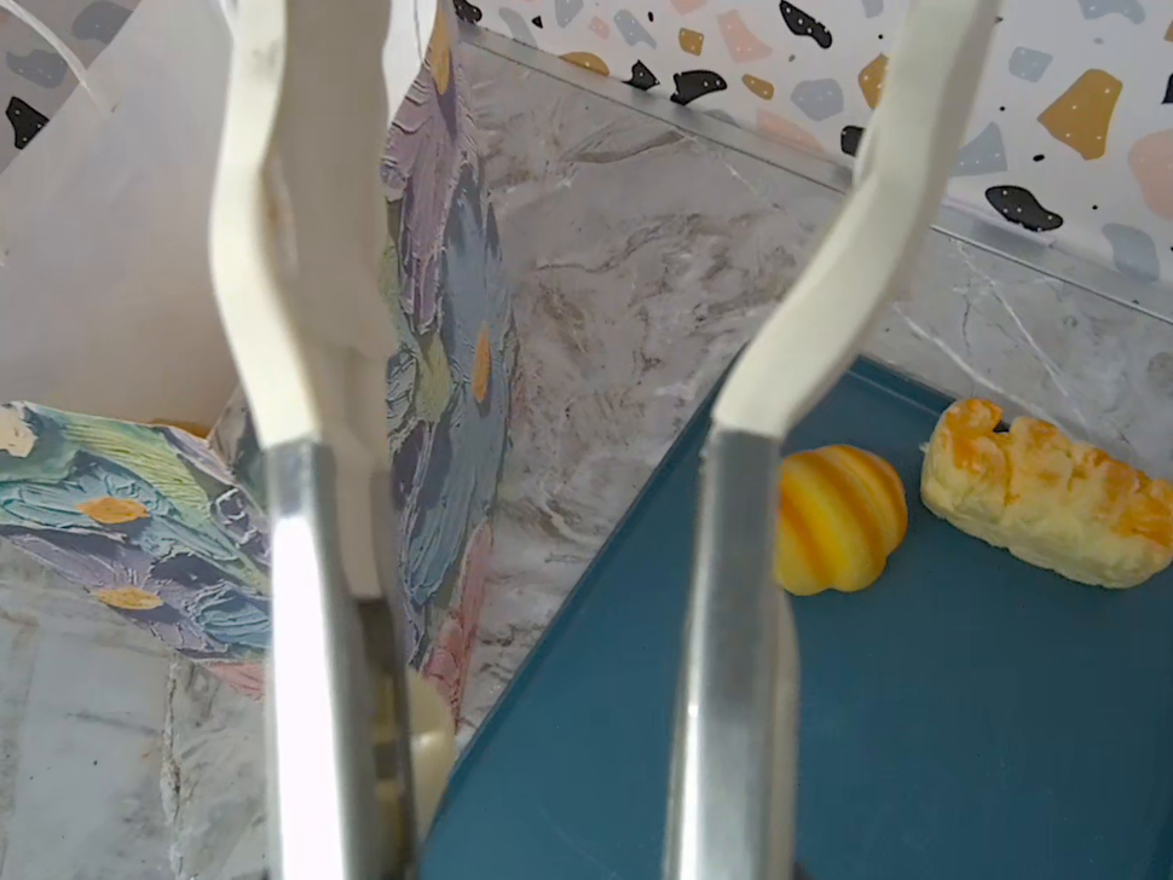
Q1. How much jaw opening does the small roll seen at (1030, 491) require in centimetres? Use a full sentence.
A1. The span of the small roll seen at (1030, 491) from edge to edge is 6.1 centimeters.

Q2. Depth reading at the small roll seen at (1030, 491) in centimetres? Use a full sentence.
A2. The small roll seen at (1030, 491) appears at a camera distance of 39.4 centimeters.

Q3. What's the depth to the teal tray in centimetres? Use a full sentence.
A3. From where the picture was taken, the teal tray is about 38.4 centimeters away.

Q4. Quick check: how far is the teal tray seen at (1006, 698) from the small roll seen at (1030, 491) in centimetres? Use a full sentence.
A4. The Euclidean distance from the teal tray seen at (1006, 698) to the small roll seen at (1030, 491) measures 9.2 centimeters.

